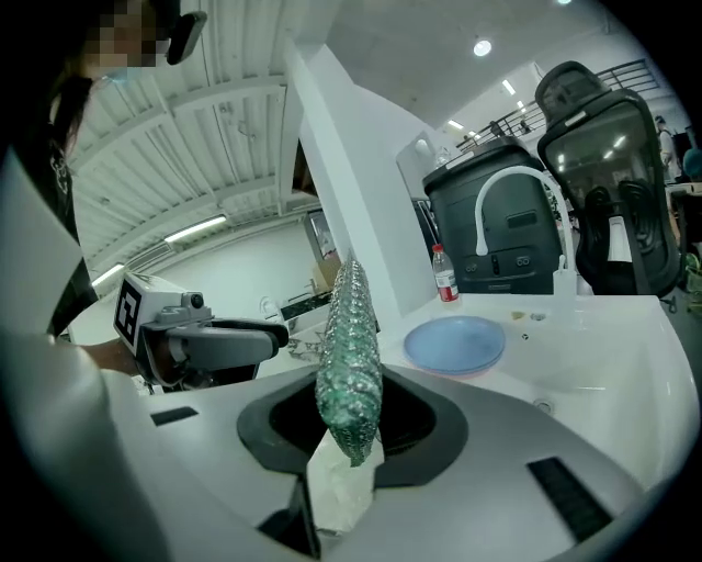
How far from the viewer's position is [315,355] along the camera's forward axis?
30.55 inches

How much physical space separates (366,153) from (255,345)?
29.92 inches

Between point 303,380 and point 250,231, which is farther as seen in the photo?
point 250,231

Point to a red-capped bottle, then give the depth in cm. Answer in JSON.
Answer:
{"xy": [444, 274], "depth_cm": 50.3}

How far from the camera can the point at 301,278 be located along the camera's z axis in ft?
12.61

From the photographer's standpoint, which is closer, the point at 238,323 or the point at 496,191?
the point at 238,323

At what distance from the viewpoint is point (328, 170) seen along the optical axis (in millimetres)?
724

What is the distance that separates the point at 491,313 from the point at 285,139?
245.5 centimetres

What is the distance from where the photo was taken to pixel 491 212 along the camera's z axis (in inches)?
21.17

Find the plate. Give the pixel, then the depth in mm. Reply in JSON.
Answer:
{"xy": [455, 344], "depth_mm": 376}

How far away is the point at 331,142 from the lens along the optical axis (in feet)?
1.96

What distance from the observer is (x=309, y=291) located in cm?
203.9

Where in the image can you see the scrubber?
[348,361]

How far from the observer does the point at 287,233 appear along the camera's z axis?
3769 millimetres

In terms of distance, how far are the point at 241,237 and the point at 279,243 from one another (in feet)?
2.92

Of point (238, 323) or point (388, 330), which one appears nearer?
point (238, 323)

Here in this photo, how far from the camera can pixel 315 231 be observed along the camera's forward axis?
2359mm

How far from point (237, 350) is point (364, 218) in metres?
0.60

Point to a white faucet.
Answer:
(566, 282)

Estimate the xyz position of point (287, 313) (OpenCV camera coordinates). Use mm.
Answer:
(-641, 316, 1538)

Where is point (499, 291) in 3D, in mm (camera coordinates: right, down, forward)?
(654, 47, 600)
